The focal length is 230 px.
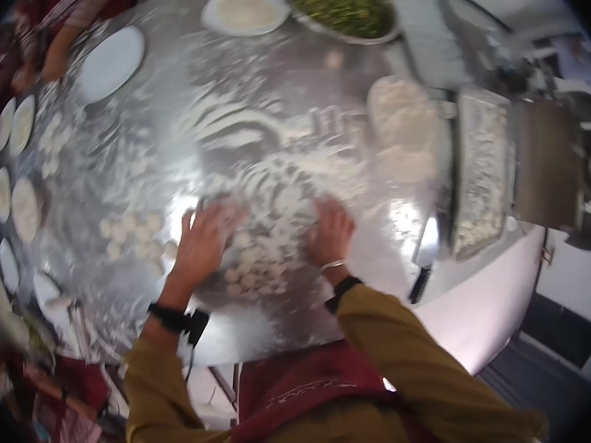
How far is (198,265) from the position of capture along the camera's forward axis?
0.34m

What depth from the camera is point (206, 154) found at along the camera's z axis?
0.40m

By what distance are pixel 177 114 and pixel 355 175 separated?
385 mm

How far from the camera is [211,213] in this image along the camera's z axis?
350 millimetres

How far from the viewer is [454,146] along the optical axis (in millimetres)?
493

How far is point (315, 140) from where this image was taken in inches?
16.78

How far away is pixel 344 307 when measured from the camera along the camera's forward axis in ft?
1.11

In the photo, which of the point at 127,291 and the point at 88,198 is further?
the point at 127,291

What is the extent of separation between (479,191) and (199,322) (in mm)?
815

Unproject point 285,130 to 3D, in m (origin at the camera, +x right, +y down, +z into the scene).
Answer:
(-0.018, -0.175, 0.412)

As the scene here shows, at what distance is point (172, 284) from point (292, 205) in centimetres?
26.7

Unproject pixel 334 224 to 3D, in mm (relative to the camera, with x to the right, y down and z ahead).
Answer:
(74, 5, 432)

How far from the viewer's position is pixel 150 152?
373 mm

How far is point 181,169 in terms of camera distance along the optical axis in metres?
0.39

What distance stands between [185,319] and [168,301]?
0.143ft

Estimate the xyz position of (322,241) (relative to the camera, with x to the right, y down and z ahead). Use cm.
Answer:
(5.3, 3.8, 43.4)

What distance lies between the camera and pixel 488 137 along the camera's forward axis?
48.0 centimetres

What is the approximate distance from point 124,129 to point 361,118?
51.3 centimetres

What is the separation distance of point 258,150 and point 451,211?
536 millimetres
